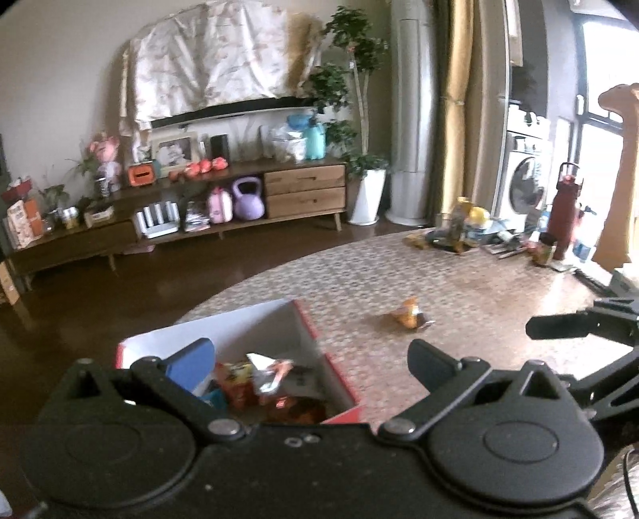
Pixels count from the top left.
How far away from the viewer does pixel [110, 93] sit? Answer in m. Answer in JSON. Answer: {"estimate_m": 1.341}
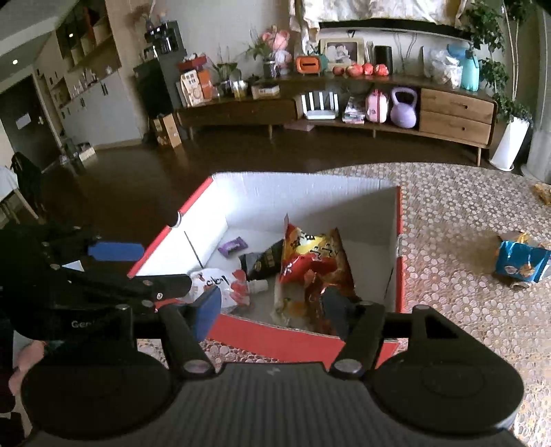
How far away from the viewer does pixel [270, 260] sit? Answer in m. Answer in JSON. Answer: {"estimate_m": 0.344}
